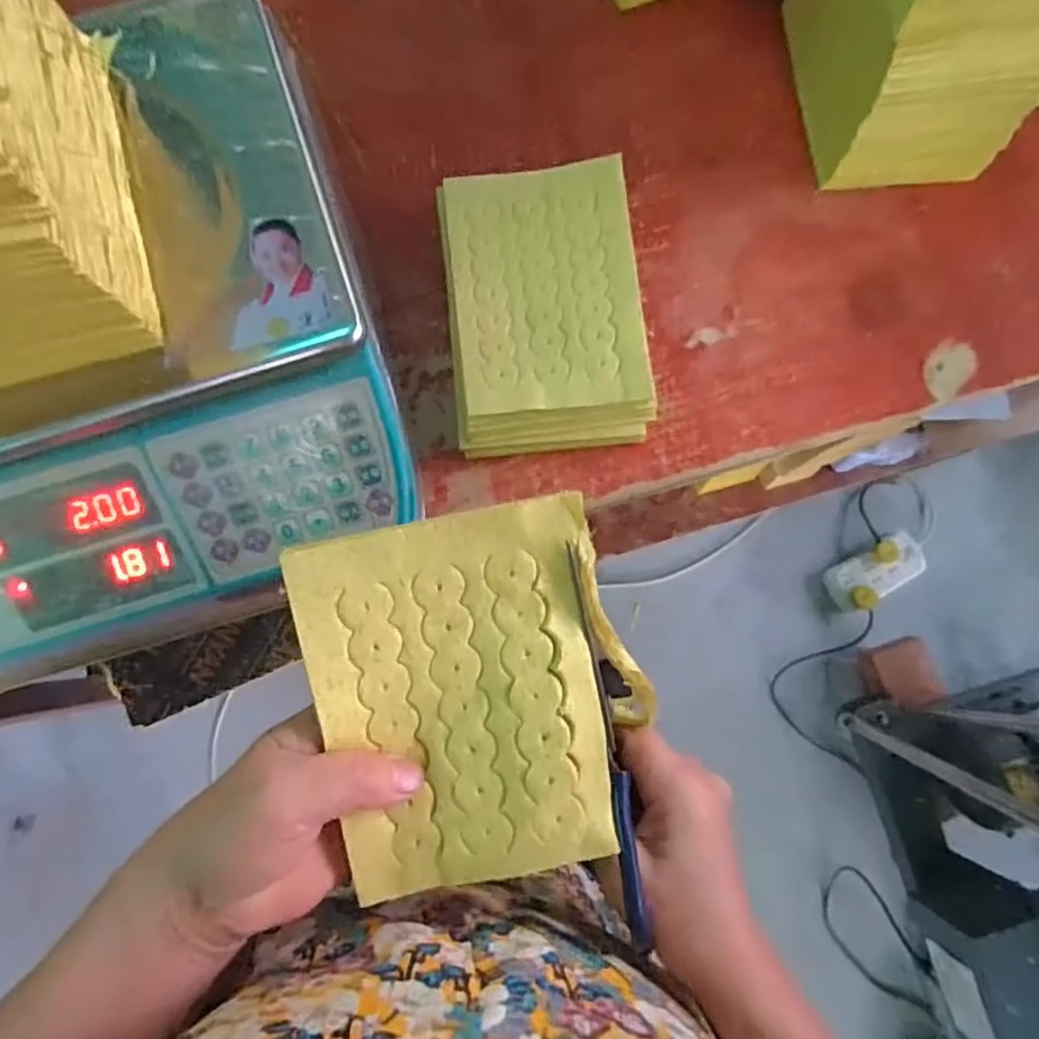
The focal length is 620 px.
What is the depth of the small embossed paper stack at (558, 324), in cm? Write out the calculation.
Edge pixels: (531, 171), (560, 449)
Real size ≈ 18.2 cm
Size in pixels = √((560 - 531)² + (449 - 171)²) = 280 px
Depth = focal length × real size / size in pixels = 620 × 18.2 / 280 = 40.3 cm
